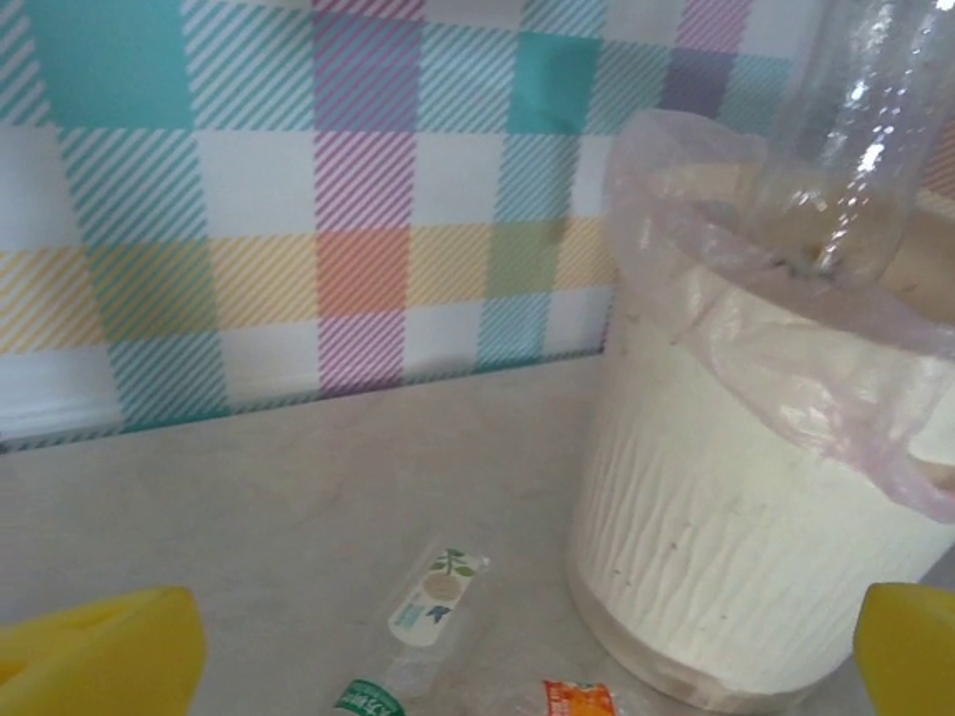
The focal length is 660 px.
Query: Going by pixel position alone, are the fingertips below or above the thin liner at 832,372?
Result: below
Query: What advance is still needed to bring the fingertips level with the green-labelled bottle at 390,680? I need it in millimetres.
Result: 190 mm
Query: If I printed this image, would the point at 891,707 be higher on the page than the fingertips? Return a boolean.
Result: false
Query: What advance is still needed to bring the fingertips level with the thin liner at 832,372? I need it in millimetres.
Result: 173 mm
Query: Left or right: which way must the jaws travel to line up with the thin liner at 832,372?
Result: right
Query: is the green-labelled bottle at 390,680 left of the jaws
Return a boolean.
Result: true
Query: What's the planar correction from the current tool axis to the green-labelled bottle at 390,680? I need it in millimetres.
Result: 77 mm left; 249 mm down
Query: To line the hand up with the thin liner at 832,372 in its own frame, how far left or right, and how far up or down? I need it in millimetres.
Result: 127 mm right; 45 mm down
